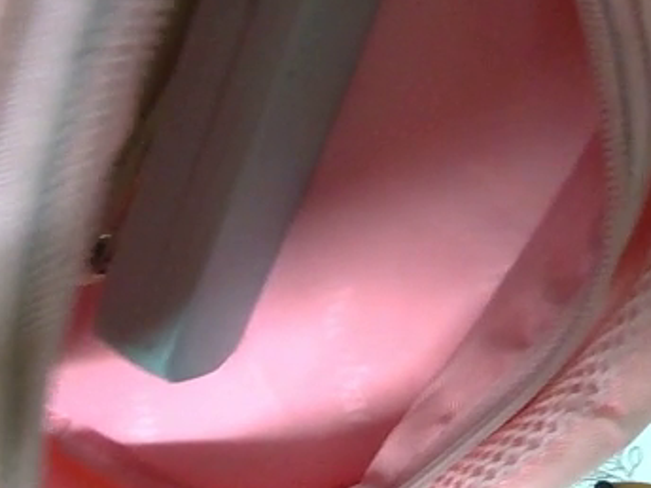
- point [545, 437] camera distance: 14 centimeters.
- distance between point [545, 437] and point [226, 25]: 11 centimeters.
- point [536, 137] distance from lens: 17 centimeters.
